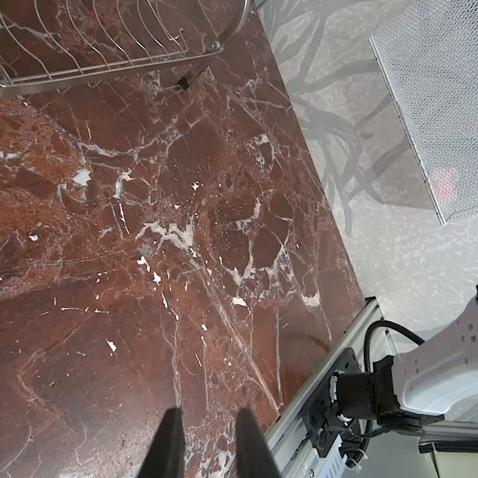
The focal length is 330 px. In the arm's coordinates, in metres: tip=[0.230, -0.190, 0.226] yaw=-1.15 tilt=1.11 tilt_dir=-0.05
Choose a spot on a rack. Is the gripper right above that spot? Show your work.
Rack: pixel (46, 21)
Spot straight below the gripper: (6, 421)
Offset right in the picture ~ -0.054 m, after correcting for the viewing angle (in raw pixels, the point is right of the landing spot)
Offset up in the picture ~ 0.359 m
Picture right, in the arm's axes = (cos(yaw), sin(yaw)) = (cos(-1.15), sin(-1.15)) = (0.408, -0.913)
Picture up, in the arm's axes = (-sin(yaw), cos(yaw)) = (0.913, 0.408)
Move = offset right * picture right + offset up * picture up = -0.054 * (0.408, -0.913) + 0.359 * (0.913, 0.408) = (0.306, 0.196) m
Target = tip + move = (0.230, -0.190) + (0.306, 0.196) = (0.536, 0.006) m
Distance to move = sqrt(0.306**2 + 0.196**2) = 0.363 m
Lined up (within 0.02 m)? 0.363 >= 0.02, so no
